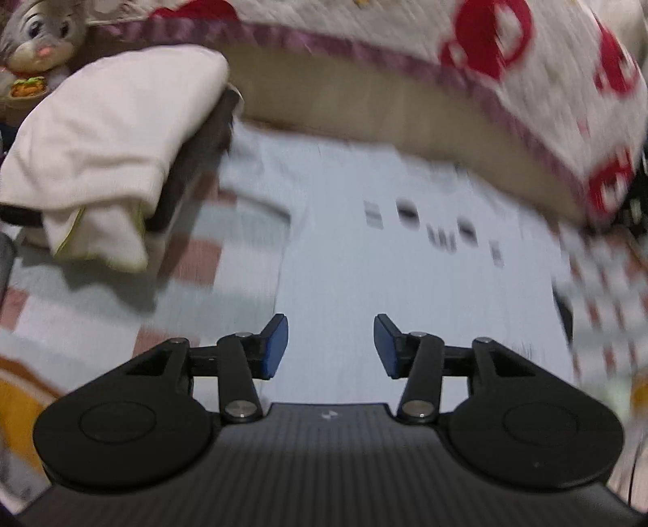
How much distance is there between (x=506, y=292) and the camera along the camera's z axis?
44.8cm

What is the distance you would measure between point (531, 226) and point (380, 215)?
0.461 metres

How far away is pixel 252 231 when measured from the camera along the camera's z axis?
382 mm

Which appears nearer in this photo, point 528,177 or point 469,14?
point 469,14

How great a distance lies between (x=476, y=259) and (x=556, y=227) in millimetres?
476

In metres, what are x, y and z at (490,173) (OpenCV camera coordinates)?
(0.376, -0.184, 0.620)

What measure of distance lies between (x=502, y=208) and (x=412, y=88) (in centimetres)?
35.6

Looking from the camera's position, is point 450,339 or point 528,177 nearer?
point 450,339

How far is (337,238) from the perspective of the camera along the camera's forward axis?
0.416 m

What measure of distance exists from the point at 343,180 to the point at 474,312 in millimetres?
301

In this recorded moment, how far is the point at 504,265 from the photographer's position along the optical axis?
0.493 metres

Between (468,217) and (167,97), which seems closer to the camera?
(167,97)

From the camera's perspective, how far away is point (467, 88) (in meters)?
0.467

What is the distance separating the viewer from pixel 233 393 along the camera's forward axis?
6.6 cm

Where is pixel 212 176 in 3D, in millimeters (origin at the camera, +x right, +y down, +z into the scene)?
(-175, -114, 425)

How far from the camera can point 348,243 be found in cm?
41.6

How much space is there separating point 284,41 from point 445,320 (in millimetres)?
515

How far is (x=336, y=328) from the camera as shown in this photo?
33.0 centimetres

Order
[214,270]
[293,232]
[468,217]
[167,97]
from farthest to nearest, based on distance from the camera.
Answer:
[468,217] > [293,232] > [214,270] > [167,97]

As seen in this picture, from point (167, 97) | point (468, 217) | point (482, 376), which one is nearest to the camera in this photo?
point (482, 376)

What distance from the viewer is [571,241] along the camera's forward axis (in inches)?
27.01

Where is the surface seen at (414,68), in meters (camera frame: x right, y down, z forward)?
(0.156, -0.335, 0.463)

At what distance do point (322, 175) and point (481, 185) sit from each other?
0.401m
